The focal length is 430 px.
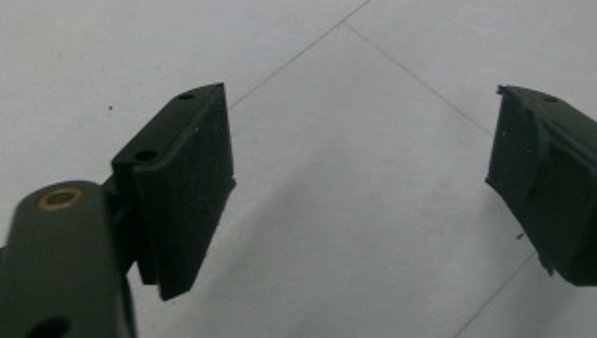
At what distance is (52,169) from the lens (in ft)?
0.46

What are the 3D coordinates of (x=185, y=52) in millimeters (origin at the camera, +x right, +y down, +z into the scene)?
(-39, -41, 152)

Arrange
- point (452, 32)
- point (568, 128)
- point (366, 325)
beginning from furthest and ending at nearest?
point (452, 32) > point (366, 325) > point (568, 128)

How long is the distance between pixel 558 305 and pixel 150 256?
9.1 centimetres

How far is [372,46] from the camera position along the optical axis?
137 mm

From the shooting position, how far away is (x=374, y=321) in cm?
10.3

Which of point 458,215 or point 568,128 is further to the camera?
point 458,215

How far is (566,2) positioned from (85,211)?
5.79 inches

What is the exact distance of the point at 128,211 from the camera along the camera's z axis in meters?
0.08

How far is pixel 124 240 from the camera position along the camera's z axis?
78 millimetres

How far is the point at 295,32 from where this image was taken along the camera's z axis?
0.479ft

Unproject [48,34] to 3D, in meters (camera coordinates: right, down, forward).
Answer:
(-0.097, -0.052, 0.170)

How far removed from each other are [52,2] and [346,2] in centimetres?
12.1

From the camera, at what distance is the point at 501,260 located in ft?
0.34

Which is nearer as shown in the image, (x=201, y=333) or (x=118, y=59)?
(x=201, y=333)

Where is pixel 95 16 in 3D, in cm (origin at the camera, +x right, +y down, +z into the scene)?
(-7.9, -5.9, 16.9)

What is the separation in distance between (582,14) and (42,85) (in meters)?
0.19

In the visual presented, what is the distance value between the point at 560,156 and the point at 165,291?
0.261 ft

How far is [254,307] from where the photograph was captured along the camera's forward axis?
0.11 m

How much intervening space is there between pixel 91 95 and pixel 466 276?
13.4 centimetres

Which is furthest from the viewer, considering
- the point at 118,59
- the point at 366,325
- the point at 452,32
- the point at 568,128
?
the point at 118,59

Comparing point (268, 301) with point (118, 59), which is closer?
point (268, 301)

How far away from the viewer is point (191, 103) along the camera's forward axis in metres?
0.10
